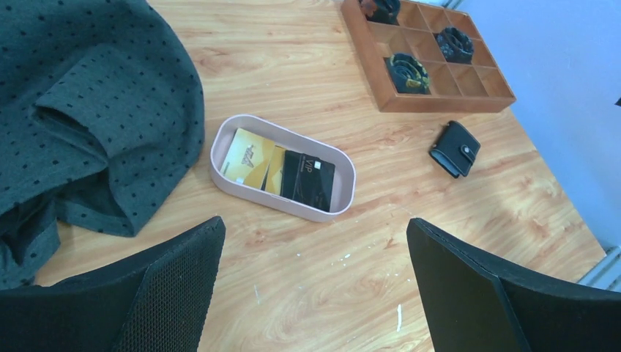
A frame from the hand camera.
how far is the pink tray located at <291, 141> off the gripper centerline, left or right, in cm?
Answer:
3.8 left
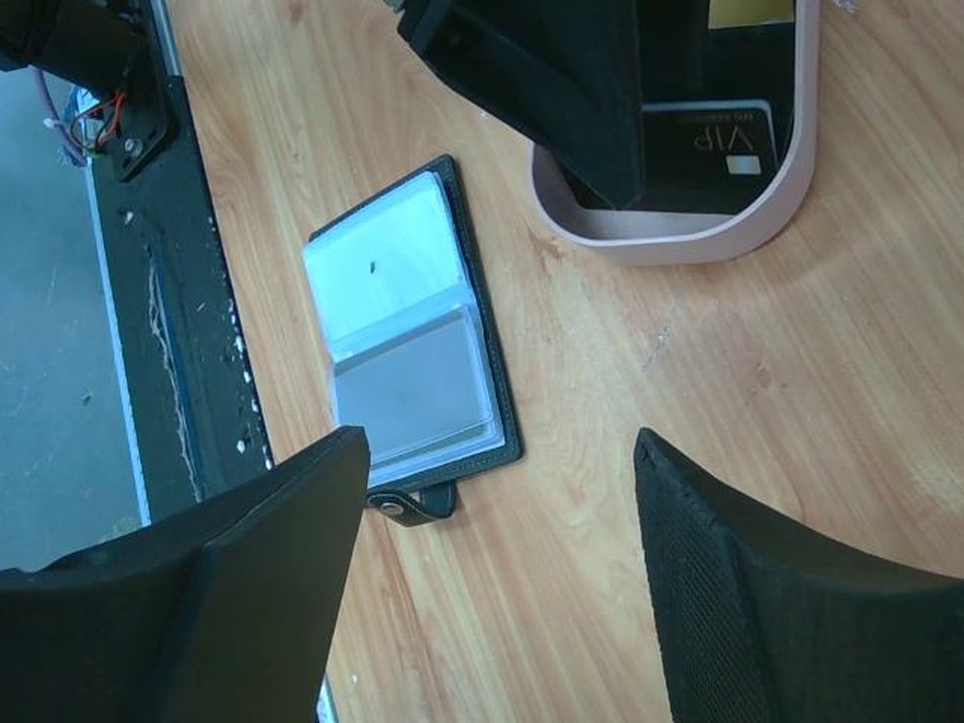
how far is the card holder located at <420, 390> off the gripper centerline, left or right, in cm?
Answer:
4.2 left
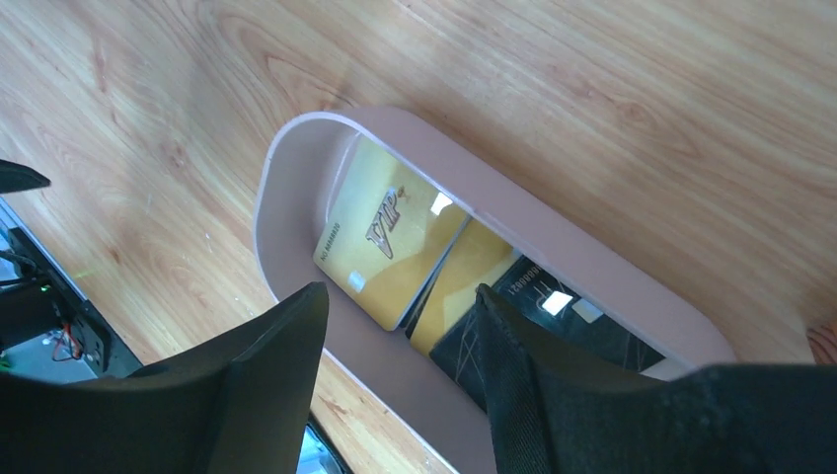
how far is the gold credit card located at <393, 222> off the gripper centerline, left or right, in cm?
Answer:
0.3 left
